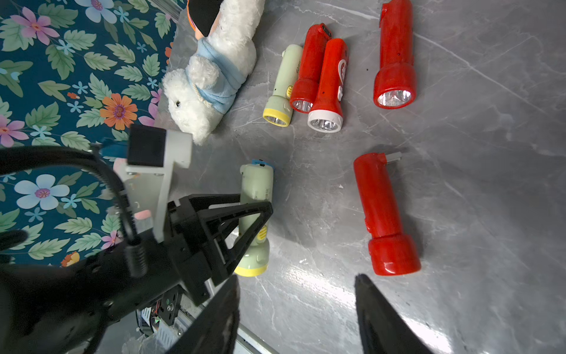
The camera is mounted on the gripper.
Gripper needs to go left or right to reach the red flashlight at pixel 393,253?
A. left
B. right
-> B
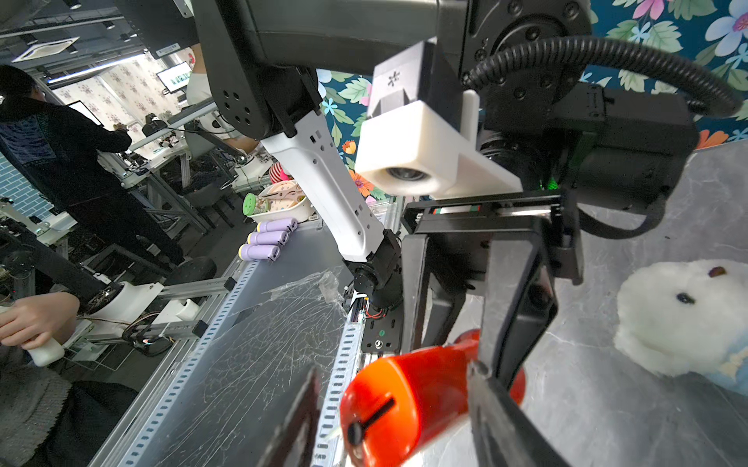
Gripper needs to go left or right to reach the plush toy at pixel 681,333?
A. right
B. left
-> A
